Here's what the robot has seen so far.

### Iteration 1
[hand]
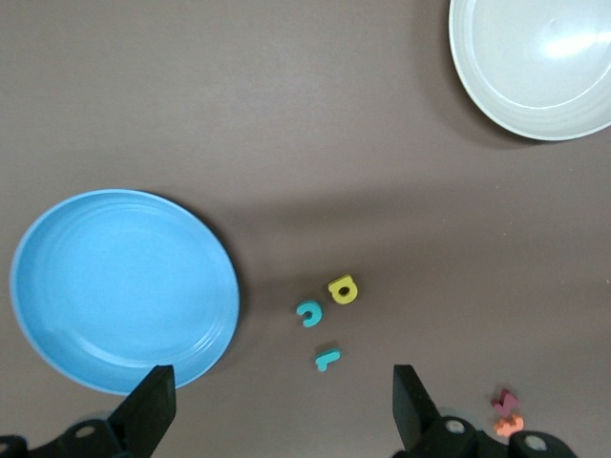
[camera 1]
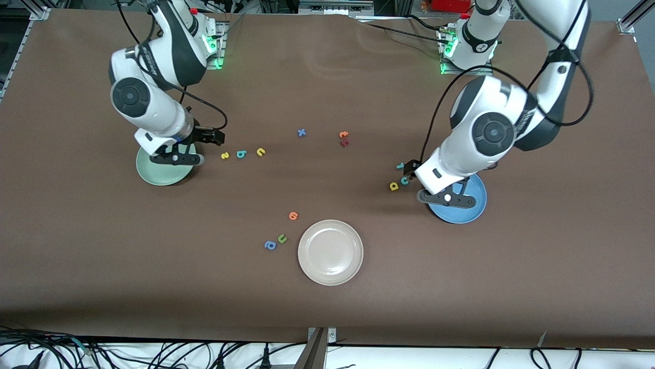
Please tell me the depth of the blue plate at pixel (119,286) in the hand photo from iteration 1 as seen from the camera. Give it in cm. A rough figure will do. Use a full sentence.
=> The range from the camera to the blue plate at pixel (119,286) in the hand photo from iteration 1 is 35 centimeters.

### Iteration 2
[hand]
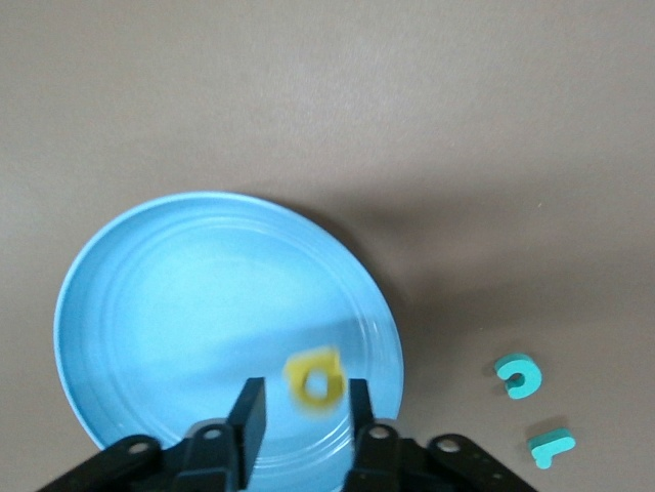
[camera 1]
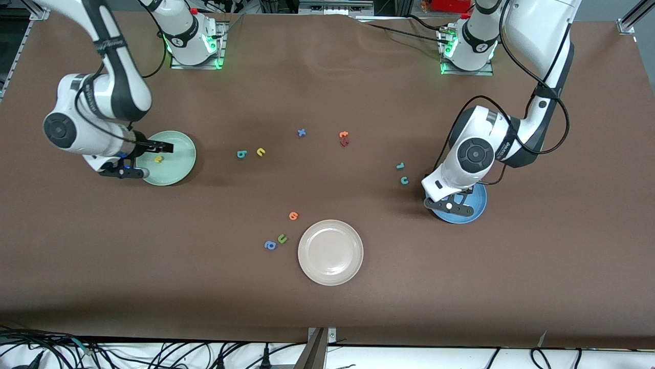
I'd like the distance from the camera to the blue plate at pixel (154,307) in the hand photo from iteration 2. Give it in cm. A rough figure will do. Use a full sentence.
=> The blue plate at pixel (154,307) in the hand photo from iteration 2 has a depth from the camera of 24 centimeters.
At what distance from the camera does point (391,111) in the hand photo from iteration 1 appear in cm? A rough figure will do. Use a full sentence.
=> Point (391,111) in the hand photo from iteration 1 sits 33 centimeters from the camera.
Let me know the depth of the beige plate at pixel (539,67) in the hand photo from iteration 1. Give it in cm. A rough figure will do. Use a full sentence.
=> The z-distance from the camera to the beige plate at pixel (539,67) in the hand photo from iteration 1 is 32 centimeters.
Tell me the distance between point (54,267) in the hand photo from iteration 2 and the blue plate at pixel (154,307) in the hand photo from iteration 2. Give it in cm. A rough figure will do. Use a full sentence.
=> A straight line from point (54,267) in the hand photo from iteration 2 to the blue plate at pixel (154,307) in the hand photo from iteration 2 would be 7 centimeters long.
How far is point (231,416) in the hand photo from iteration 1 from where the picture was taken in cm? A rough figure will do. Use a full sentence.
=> Point (231,416) in the hand photo from iteration 1 lies at roughly 39 centimeters from the camera.
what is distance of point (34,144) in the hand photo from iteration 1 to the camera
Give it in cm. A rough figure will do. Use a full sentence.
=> The image puts point (34,144) in the hand photo from iteration 1 at a depth of 32 centimeters.
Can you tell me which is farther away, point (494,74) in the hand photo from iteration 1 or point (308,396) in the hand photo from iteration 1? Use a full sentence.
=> Of point (494,74) in the hand photo from iteration 1 and point (308,396) in the hand photo from iteration 1, the one sitting further away is point (308,396) in the hand photo from iteration 1.
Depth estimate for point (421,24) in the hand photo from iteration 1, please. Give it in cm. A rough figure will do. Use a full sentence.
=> The z-distance from the camera to point (421,24) in the hand photo from iteration 1 is 31 centimeters.
